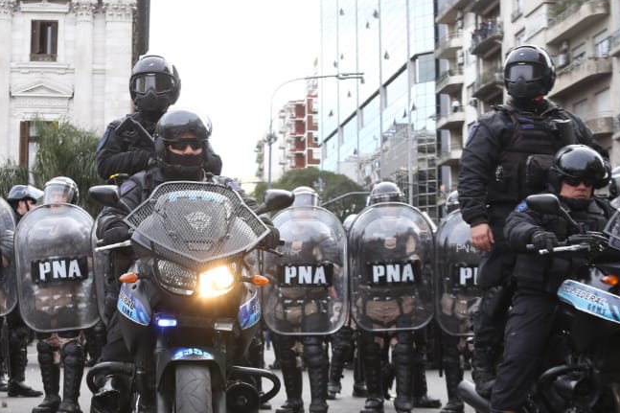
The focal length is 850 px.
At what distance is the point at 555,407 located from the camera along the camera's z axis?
13.8ft

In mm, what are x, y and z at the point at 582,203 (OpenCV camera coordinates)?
(1381, -8, 4486)

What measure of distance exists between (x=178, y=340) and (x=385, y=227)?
14.1 feet

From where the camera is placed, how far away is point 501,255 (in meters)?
4.81

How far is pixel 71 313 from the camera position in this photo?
7.23 metres

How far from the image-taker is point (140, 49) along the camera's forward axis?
6810 cm

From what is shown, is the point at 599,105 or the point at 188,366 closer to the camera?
the point at 188,366

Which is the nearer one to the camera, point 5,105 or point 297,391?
point 297,391

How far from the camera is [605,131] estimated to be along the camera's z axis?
115 ft

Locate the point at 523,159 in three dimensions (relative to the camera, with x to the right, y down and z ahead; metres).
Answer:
(1.23, -0.27, 5.10)

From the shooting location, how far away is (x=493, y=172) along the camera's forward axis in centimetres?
510

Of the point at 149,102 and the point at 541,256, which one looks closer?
the point at 541,256

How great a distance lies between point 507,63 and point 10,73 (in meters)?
42.2

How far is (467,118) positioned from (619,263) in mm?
50243

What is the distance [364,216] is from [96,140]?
26.9 m

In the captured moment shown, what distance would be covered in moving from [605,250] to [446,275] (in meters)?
3.76

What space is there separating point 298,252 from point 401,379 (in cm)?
142

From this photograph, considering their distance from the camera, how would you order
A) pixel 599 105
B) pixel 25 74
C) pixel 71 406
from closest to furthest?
pixel 71 406, pixel 599 105, pixel 25 74

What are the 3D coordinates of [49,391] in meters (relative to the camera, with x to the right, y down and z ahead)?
(-2.35, 1.67, 7.45)

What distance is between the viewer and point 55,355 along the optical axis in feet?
24.7

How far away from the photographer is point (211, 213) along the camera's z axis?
143 inches

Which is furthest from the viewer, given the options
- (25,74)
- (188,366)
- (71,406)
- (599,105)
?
(25,74)

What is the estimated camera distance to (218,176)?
455 cm
